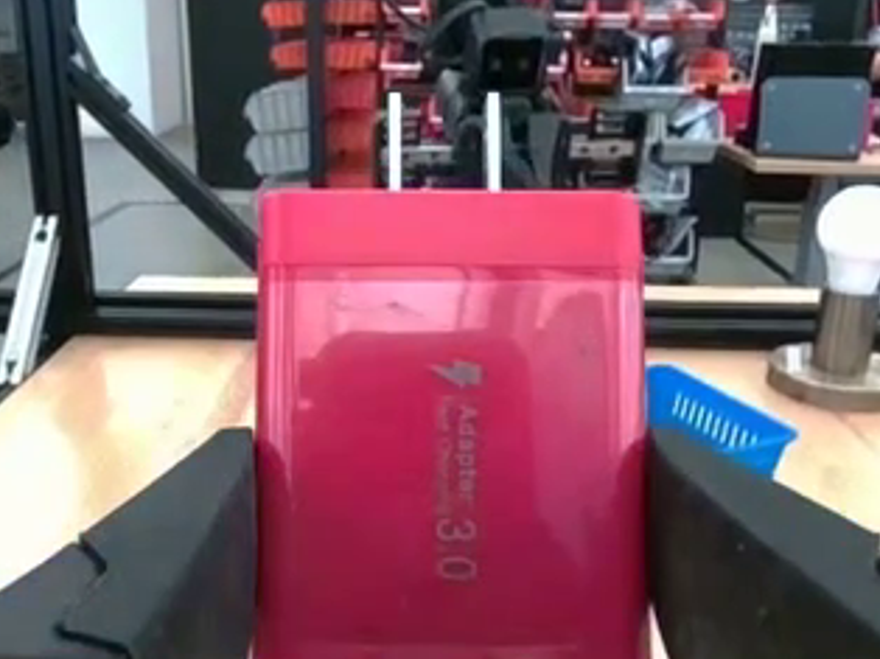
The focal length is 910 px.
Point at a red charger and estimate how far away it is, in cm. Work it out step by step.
Location: (449, 427)
Edge pixels: (256, 434), (643, 434)
Size in pixels = 643 - 256 = 387 px
Actual size ≈ 4.2 cm
Depth = focal length · actual size / size in pixels = 910 · 4.2 / 387 = 9.9 cm
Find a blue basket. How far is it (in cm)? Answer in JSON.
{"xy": [749, 436], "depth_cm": 50.5}
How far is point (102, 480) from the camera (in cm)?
55.2
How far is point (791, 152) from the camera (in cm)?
207.8
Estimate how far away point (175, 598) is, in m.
0.067
